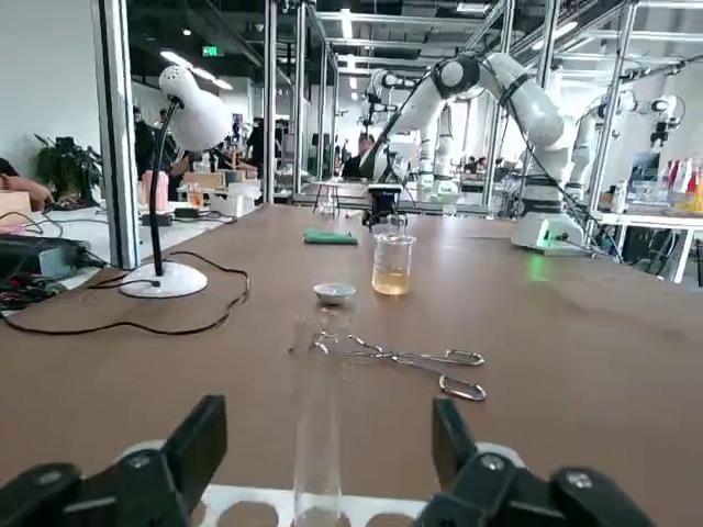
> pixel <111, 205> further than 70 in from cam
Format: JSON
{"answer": false}
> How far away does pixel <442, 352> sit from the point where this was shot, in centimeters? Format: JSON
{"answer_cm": 54.2}
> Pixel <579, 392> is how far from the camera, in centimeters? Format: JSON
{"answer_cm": 46.2}
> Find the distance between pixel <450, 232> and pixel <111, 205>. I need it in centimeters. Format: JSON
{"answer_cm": 106.7}
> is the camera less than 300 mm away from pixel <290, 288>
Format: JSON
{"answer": false}
